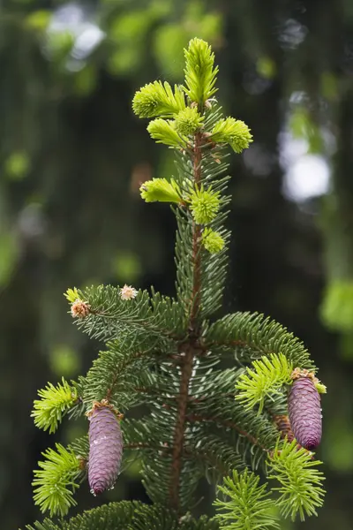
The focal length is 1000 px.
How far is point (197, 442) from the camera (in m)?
0.620
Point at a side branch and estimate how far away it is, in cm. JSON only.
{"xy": [229, 425], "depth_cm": 60.8}
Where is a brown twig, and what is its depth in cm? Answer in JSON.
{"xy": [188, 345], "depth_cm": 60.3}
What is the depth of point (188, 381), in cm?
60.7
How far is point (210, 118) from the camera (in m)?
0.578
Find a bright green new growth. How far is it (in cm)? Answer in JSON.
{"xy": [296, 480], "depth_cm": 52.4}
